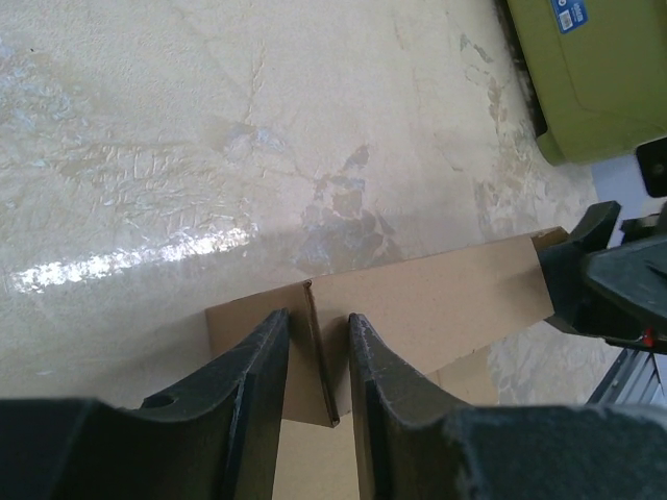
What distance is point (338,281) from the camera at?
Approximately 15.0cm.
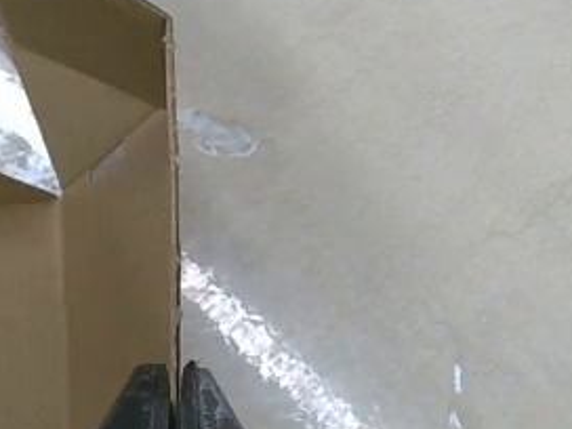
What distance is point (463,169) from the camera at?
Approximately 30.0cm.
